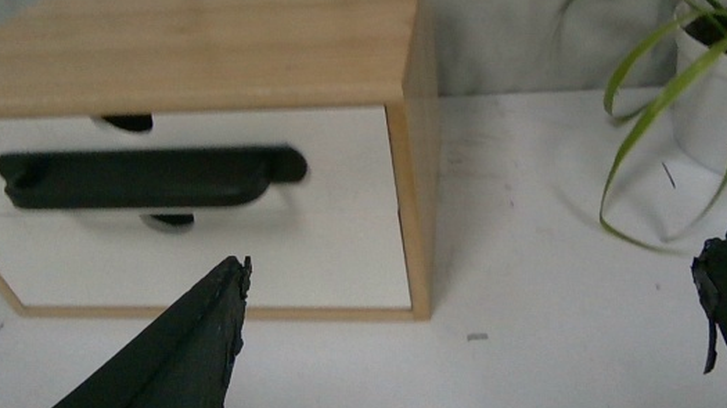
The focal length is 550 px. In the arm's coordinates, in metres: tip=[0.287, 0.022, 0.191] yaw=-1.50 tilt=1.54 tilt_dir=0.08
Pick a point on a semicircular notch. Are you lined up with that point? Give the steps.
Semicircular notch: at (128, 125)
Spot straight below the gripper: below the picture
Error right in the picture ~ -0.188 m
Error up in the picture ~ 0.218 m
Picture right, in the arm's axes = (cos(yaw), sin(yaw)) = (cos(-1.50), sin(-1.50)) = (0.071, -0.997)
Picture up, in the arm's axes = (-sin(yaw), cos(yaw)) = (0.997, 0.071)
Move = error right * picture right + error up * picture up = -0.188 * (0.071, -0.997) + 0.218 * (0.997, 0.071) = (0.204, 0.203) m
Goal = tip + move = (0.287, 0.022) + (0.204, 0.203) = (0.491, 0.225) m
Length of the move = sqrt(0.204**2 + 0.203**2) = 0.288 m
Lined up (within 0.02 m)? 0.288 >= 0.02, so no
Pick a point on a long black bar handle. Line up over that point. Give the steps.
Long black bar handle: at (147, 177)
Spot straight below the gripper: below the picture
Error right in the picture ~ -0.173 m
Error up in the picture ~ 0.194 m
Picture right, in the arm's axes = (cos(yaw), sin(yaw)) = (cos(-1.50), sin(-1.50)) = (0.071, -0.997)
Picture up, in the arm's axes = (-sin(yaw), cos(yaw)) = (0.997, 0.071)
Move = error right * picture right + error up * picture up = -0.173 * (0.071, -0.997) + 0.194 * (0.997, 0.071) = (0.181, 0.186) m
Goal = tip + move = (0.287, 0.022) + (0.181, 0.186) = (0.468, 0.208) m
Length of the move = sqrt(0.181**2 + 0.186**2) = 0.260 m
Lined up to begin with (within 0.02 m)? 0.260 >= 0.02, so no
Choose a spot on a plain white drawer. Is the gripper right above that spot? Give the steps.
Plain white drawer: at (308, 269)
Spot straight below the gripper: below the picture
Error right in the picture ~ -0.098 m
Error up in the picture ~ 0.219 m
Picture right, in the arm's axes = (cos(yaw), sin(yaw)) = (cos(-1.50), sin(-1.50)) = (0.071, -0.997)
Picture up, in the arm's axes = (-sin(yaw), cos(yaw)) = (0.997, 0.071)
Move = error right * picture right + error up * picture up = -0.098 * (0.071, -0.997) + 0.219 * (0.997, 0.071) = (0.211, 0.113) m
Goal = tip + move = (0.287, 0.022) + (0.211, 0.113) = (0.498, 0.135) m
Length of the move = sqrt(0.211**2 + 0.113**2) = 0.239 m
Lined up (within 0.02 m)? 0.239 >= 0.02, so no
